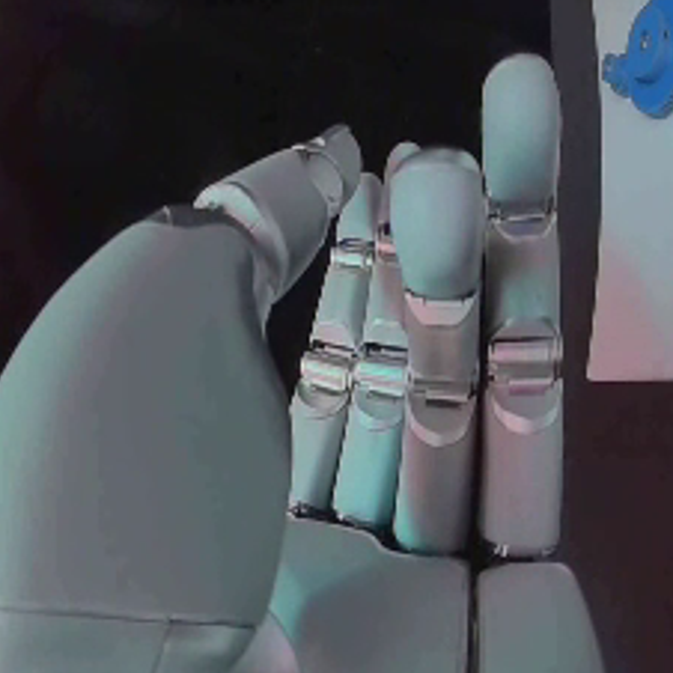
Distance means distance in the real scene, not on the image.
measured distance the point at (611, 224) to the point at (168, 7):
83.4 centimeters
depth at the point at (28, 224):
67.6 centimeters
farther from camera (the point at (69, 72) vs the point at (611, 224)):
The point at (69, 72)
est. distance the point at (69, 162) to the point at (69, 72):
18.7 centimeters
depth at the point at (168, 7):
67.3 centimeters
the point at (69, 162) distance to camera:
67.6 centimeters
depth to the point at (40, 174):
67.8 centimeters
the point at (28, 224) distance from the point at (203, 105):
44.0 centimeters
